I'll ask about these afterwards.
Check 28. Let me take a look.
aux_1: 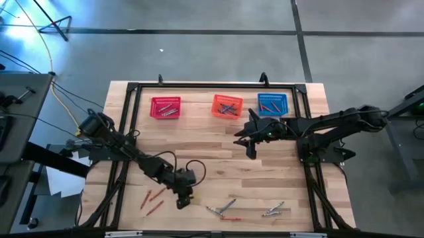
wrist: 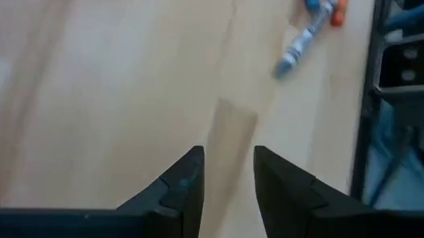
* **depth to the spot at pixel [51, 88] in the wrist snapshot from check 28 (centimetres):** 10.6
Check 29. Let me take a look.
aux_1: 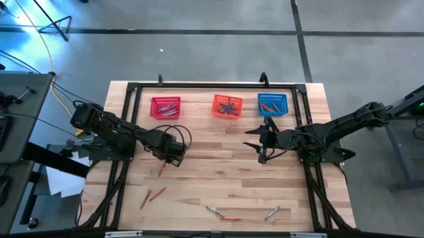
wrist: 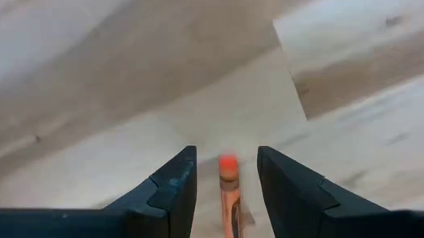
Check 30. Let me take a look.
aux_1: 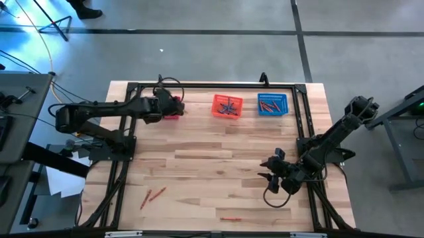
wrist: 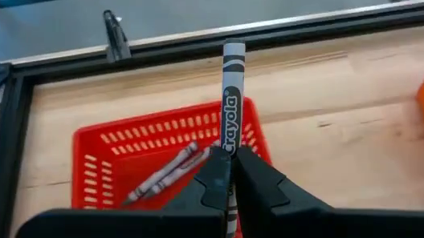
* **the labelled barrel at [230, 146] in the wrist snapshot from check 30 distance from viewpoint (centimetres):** 10.3
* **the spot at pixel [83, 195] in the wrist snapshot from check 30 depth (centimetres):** 20.2
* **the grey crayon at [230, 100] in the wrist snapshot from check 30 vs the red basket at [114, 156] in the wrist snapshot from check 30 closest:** grey crayon
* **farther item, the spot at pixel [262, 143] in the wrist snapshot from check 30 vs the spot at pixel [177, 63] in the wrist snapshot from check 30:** spot at pixel [177, 63] in the wrist snapshot from check 30
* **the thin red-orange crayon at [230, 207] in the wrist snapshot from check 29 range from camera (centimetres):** 12.2
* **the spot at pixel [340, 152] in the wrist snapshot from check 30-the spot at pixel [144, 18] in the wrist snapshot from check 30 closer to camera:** spot at pixel [340, 152] in the wrist snapshot from check 30
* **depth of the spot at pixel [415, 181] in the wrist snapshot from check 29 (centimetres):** 12.0
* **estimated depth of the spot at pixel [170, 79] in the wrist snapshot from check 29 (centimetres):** 10.2
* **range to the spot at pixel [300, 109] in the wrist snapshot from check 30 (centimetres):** 27.9
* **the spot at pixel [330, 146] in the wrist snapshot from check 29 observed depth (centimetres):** 11.3
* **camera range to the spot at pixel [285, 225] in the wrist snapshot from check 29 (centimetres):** 8.0
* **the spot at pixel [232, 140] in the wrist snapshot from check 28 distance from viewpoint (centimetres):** 15.2
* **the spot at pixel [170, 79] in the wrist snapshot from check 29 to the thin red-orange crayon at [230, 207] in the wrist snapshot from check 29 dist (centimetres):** 6.6
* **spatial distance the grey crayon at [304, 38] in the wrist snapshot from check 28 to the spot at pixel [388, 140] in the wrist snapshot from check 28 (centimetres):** 11.0
